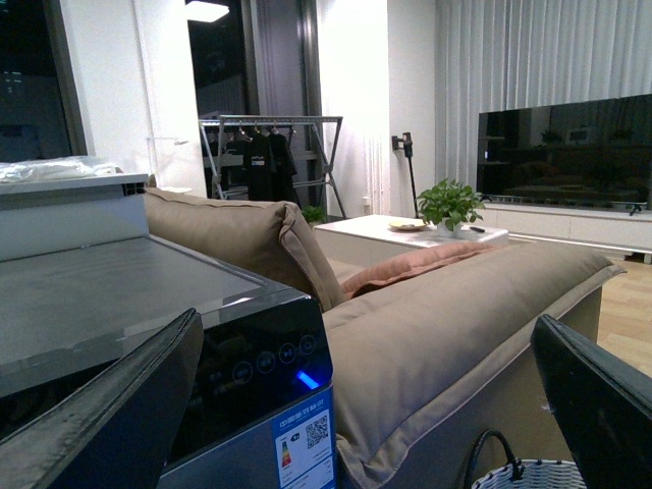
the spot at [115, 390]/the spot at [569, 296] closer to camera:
The spot at [115, 390].
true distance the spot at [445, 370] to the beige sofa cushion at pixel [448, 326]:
8.3 cm.
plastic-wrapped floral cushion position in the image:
Not in frame.
